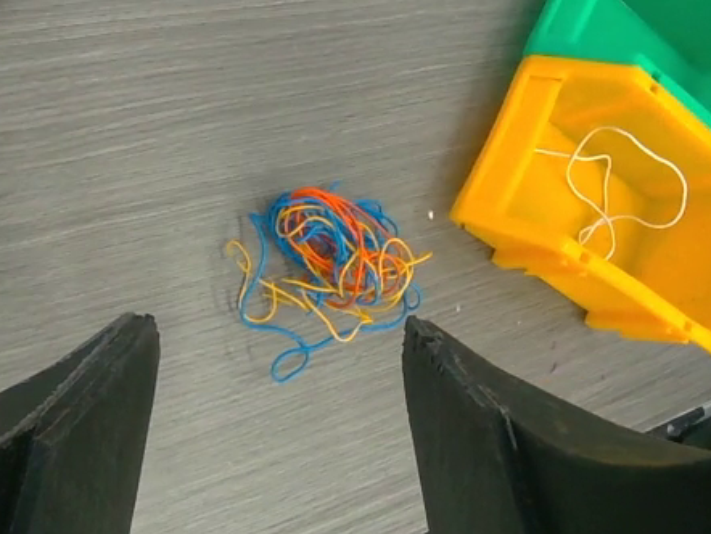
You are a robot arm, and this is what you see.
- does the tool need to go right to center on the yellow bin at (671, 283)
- Yes.
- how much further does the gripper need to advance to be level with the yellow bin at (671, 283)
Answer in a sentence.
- For the fingertips to be even with the yellow bin at (671, 283), the arm must advance 17 centimetres.
